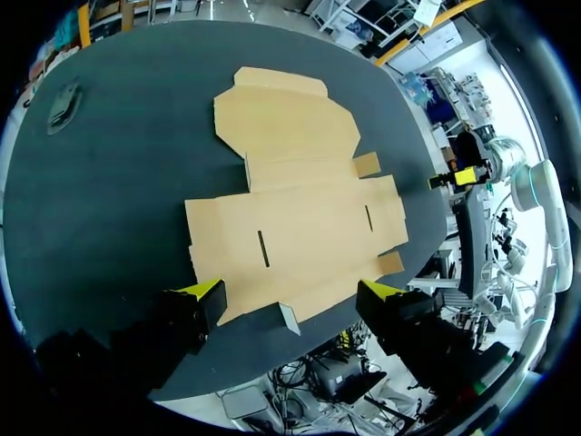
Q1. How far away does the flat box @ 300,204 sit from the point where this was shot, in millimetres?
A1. 254 millimetres

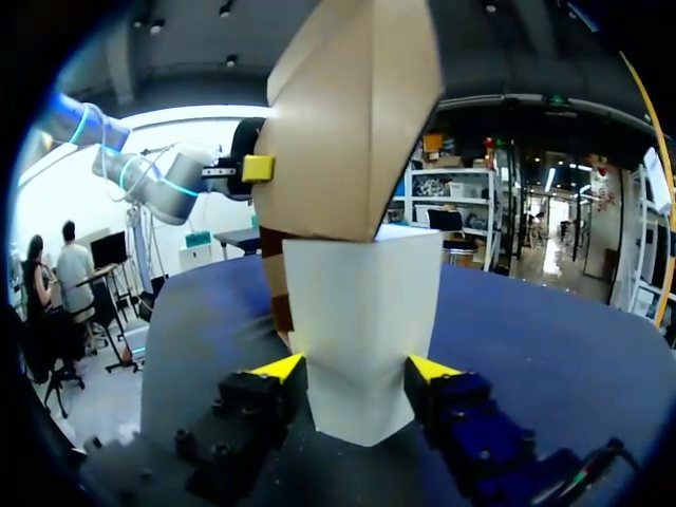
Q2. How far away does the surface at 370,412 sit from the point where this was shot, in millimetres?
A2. 99 millimetres

